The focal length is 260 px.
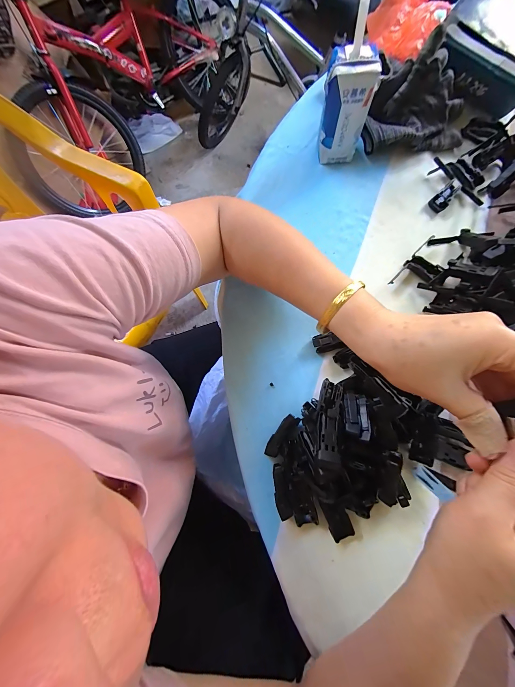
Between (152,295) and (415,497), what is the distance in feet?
0.984

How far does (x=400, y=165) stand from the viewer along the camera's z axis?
0.363 metres

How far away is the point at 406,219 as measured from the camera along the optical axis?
33.7 centimetres

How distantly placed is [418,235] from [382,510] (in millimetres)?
316

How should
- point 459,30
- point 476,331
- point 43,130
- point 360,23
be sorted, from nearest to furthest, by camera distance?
point 476,331
point 360,23
point 459,30
point 43,130

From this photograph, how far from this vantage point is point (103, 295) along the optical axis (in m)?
0.187

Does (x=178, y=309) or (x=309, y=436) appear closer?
(x=309, y=436)

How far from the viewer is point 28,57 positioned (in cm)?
102.5

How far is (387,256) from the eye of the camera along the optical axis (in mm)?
322

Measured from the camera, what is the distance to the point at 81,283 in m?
0.174

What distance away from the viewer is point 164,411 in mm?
271

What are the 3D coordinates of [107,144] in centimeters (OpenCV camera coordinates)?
(-72.2, -95.5, 126.7)

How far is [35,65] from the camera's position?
103.8 cm

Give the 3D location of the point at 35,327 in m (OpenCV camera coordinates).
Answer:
(-0.132, -0.010, 0.157)

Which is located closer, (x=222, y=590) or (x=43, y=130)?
(x=222, y=590)

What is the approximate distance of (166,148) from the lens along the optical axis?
147.7 cm

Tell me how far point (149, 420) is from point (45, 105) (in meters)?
1.551

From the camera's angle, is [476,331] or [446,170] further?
[446,170]

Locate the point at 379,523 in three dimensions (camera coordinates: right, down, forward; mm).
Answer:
(116, 171, 251)

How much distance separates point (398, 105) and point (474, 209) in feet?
0.559

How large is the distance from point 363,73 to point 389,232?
0.159 metres

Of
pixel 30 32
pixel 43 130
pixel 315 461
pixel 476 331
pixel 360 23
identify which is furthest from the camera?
pixel 30 32

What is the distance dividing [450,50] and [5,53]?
1.578m
